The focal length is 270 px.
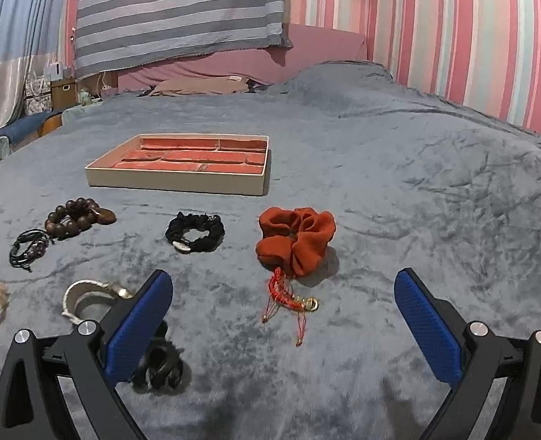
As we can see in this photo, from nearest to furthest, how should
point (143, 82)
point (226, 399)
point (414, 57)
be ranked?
1. point (226, 399)
2. point (414, 57)
3. point (143, 82)

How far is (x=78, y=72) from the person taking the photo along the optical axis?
5.042 ft

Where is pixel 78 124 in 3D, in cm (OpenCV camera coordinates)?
(-81.8, -37.7, 87.3)

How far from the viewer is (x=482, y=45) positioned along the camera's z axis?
2.408 ft

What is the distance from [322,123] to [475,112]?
2.060 feet

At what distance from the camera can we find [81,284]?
19.8 centimetres

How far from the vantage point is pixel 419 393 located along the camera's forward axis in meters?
0.15

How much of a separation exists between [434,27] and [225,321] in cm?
169.0

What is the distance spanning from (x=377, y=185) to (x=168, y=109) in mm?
989

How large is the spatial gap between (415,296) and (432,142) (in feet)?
1.75

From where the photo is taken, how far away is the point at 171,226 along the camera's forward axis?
31.0 cm

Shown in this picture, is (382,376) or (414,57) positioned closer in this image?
(382,376)

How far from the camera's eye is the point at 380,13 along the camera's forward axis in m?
1.49

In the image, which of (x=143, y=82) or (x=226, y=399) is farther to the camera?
(x=143, y=82)

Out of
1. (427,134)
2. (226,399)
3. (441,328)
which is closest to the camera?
(441,328)

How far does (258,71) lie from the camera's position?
1.78m

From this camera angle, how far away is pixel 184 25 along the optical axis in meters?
1.51

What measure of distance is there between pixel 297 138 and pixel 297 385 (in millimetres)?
645

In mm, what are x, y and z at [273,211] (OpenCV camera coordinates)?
(4, -9, 293)

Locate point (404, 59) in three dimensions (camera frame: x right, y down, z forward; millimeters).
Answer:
(874, -1030, 1362)

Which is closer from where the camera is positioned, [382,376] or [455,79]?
[382,376]

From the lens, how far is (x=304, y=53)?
68.74 inches

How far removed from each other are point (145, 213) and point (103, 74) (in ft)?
6.73
